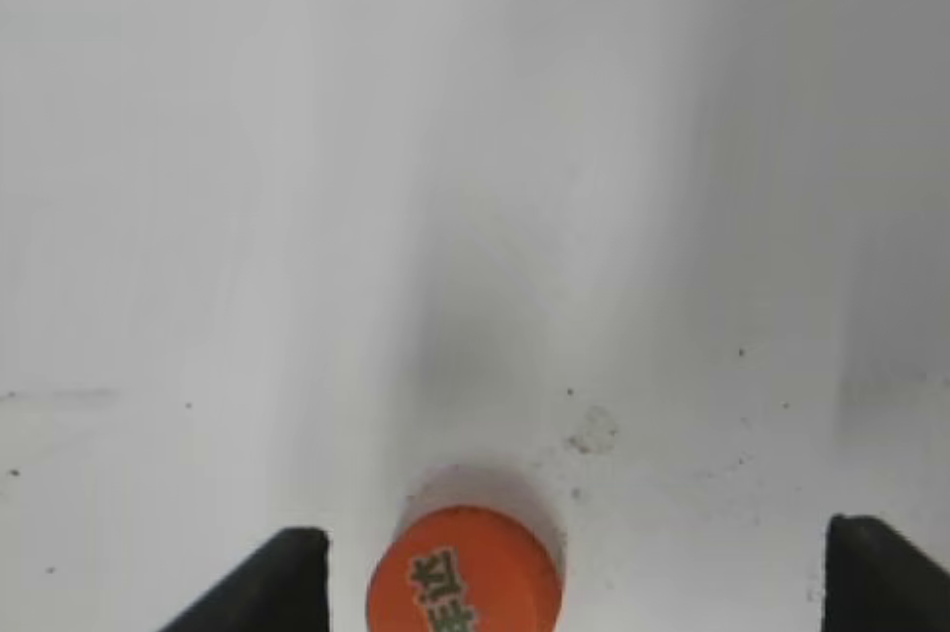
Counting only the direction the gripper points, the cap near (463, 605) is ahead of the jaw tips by 2.5 cm.
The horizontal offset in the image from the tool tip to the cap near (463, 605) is 1.8 cm to the left.
